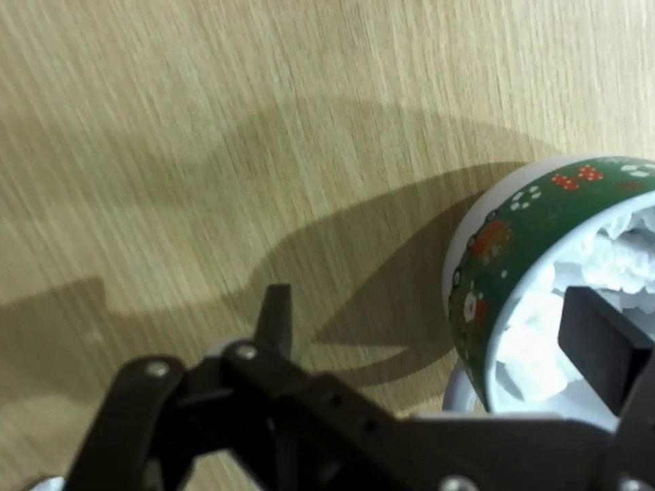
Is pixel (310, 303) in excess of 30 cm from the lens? No
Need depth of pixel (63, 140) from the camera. 20.7 cm
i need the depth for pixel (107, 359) 24.9 cm
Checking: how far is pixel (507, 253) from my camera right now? 16.5 cm
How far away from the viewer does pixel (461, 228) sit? 21.0 cm
